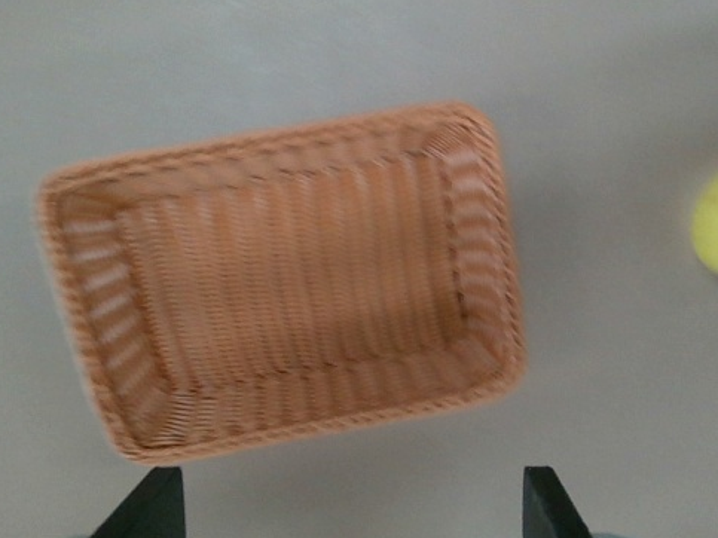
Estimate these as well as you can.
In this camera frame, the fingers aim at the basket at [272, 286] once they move up.
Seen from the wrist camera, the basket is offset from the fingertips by 9 centimetres to the left.
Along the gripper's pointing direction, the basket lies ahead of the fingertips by 34 centimetres.
